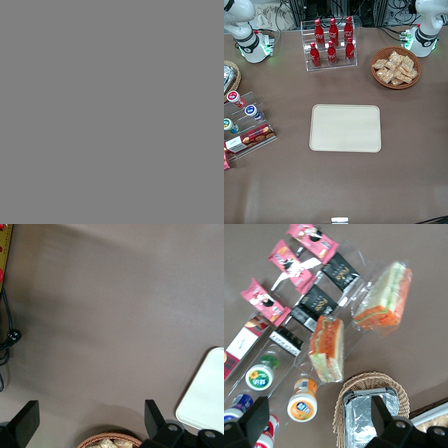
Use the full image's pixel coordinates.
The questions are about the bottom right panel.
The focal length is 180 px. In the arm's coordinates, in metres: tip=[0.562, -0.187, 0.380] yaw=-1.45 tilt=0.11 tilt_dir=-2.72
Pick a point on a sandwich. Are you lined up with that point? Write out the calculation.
Sandwich: at (328, 349)
Where the gripper would land: (324, 349)
Error right in the picture ≈ 0.007 m
Error up in the picture ≈ -0.002 m
Picture right, in the arm's axes = (cos(yaw), sin(yaw)) = (cos(-1.45), sin(-1.45)) = (0.121, -0.993)
Picture up, in the arm's axes = (-sin(yaw), cos(yaw)) = (0.993, 0.121)
Move = error right · picture right + error up · picture up = 0.007 · (0.121, -0.993) + (-0.002) · (0.993, 0.121) = (-0.001, -0.007) m
New position = tip + move = (0.562, -0.187) + (-0.001, -0.007) = (0.561, -0.194) m
Distance to move = √((-0.001)² + (-0.007)²) = 0.007 m
Lined up (within 0.02 m)? 0.007 < 0.02, so yes
